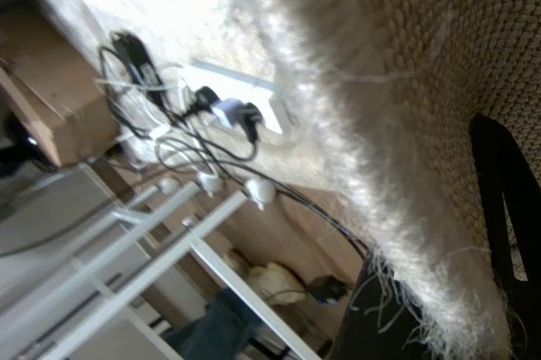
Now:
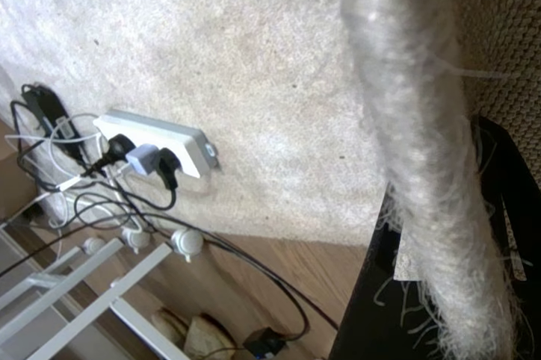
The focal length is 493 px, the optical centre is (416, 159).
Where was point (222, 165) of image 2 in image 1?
[299, 122]
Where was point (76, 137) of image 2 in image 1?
[160, 84]
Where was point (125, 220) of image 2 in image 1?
[202, 166]
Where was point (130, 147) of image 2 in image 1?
[215, 99]
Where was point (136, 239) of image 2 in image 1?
[210, 183]
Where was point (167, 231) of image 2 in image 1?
[241, 178]
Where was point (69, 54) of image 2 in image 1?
[158, 5]
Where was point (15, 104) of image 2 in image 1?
[103, 50]
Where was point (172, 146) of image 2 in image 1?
[256, 101]
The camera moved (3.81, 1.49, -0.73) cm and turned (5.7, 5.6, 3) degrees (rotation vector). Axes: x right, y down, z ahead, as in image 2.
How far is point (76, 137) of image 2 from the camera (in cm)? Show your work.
In image 1: (160, 84)
Lens distortion: too large to triangulate
Estimated depth ~ 78.6 cm
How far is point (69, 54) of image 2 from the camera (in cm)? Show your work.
In image 1: (158, 5)
Lens distortion: too large to triangulate
Estimated depth ~ 62.5 cm
